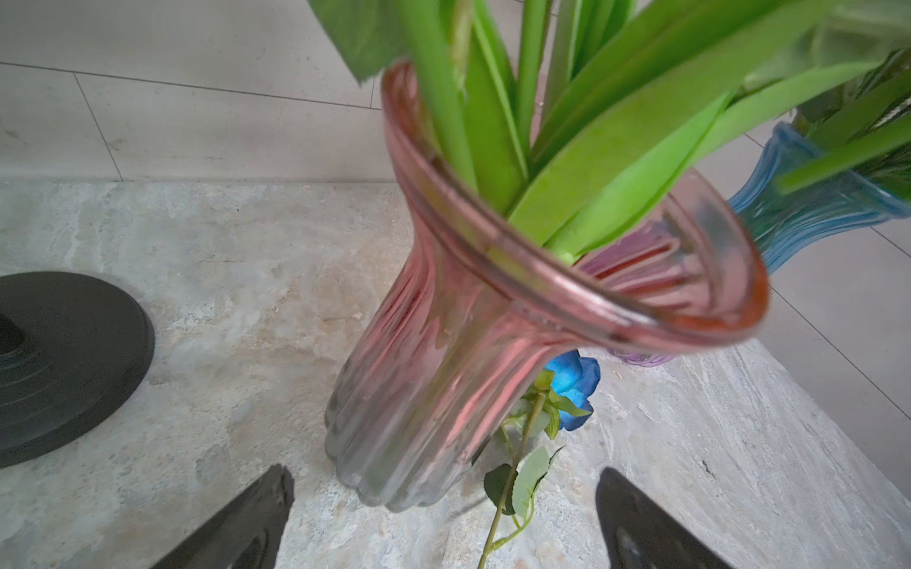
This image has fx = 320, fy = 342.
The gripper must shift which way to line up with the blue rose seen at (577, 372), left or right?
1. right
2. left
=> 1.
